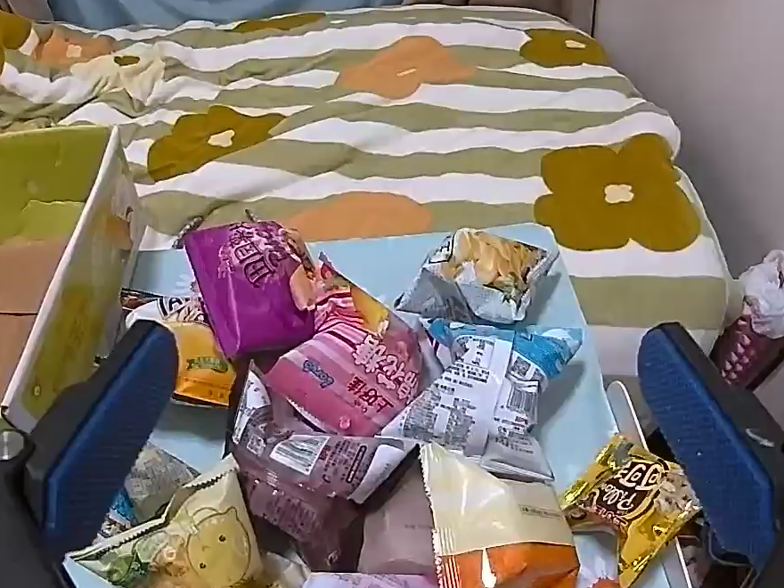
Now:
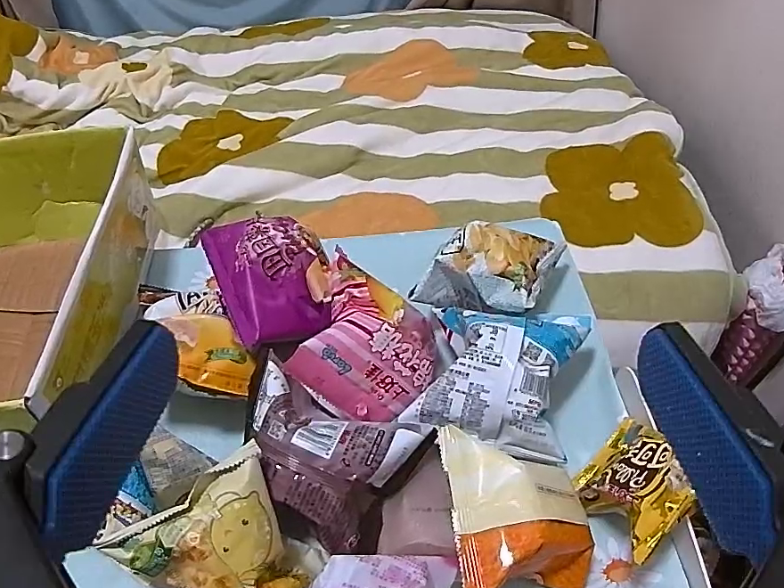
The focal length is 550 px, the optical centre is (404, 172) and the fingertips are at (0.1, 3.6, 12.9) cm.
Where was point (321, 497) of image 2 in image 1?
[300, 513]
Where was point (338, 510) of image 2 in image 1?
[319, 527]
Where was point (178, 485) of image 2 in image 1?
[159, 496]
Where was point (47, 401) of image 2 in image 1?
[29, 408]
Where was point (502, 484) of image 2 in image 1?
[486, 504]
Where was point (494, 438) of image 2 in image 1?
[480, 455]
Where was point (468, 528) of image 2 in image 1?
[449, 549]
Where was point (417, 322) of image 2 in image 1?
[402, 333]
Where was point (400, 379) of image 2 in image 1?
[384, 392]
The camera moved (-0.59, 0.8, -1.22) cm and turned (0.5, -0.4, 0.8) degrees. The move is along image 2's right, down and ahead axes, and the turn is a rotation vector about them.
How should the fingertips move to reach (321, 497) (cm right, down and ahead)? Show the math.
Same point in image 1: (300, 513)
Lens distortion: too large to triangulate
Estimated depth ~ 26.2 cm
Right of the camera ~ -4.6 cm
Down from the camera ~ 17.9 cm
Offset = (right, down, depth) - fingertips = (-4.6, 17.9, 26.2) - (0.1, 3.6, 12.9) = (-4.7, 14.3, 13.3) cm
Would closing now pinch that exact spot? no
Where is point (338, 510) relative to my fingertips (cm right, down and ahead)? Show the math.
Same point in image 1: (319, 527)
Lens distortion: too large to triangulate
Estimated depth ~ 26.2 cm
Right of the camera ~ -3.6 cm
Down from the camera ~ 18.8 cm
Offset = (right, down, depth) - fingertips = (-3.6, 18.8, 26.2) - (0.1, 3.6, 12.9) = (-3.7, 15.2, 13.3) cm
Would closing now pinch that exact spot? no
